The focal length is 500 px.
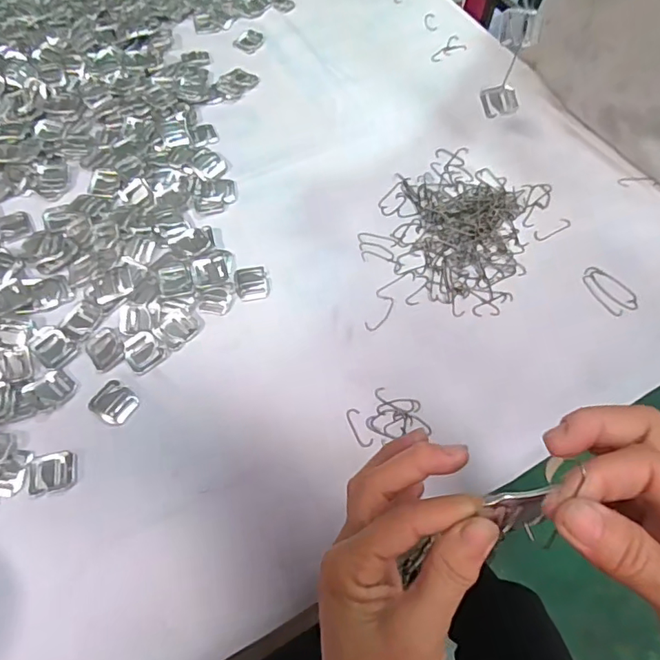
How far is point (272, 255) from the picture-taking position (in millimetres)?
489

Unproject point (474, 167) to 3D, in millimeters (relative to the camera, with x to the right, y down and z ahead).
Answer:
(159, -180, 552)

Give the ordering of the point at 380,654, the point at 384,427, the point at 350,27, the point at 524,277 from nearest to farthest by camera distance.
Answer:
the point at 380,654
the point at 384,427
the point at 524,277
the point at 350,27

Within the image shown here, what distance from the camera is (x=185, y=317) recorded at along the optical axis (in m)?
0.45

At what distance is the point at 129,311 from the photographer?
452 mm

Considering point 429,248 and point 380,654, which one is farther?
point 429,248

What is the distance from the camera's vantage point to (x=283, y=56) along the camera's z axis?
2.078 feet

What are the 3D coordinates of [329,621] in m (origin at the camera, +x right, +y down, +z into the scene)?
(0.000, 0.124, 0.212)

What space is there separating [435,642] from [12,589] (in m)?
0.31

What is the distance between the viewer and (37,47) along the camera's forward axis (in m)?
0.61

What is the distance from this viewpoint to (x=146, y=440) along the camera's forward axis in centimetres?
40.1

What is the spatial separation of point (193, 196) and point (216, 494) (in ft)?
0.99

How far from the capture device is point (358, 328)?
1.482 ft

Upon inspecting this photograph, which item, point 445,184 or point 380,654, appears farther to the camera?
point 445,184

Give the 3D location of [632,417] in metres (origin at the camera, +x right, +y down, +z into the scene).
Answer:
(0.124, 0.036, 0.205)

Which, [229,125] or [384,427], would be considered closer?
[384,427]

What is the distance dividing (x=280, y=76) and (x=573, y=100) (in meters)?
0.34

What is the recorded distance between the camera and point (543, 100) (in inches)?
23.71

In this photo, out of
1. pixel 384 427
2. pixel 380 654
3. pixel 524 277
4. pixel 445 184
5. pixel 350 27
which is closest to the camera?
pixel 380 654

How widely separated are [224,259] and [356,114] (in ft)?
0.82

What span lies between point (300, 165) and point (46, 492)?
39.0 cm

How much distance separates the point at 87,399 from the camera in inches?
16.30

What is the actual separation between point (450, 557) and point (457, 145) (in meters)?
0.48
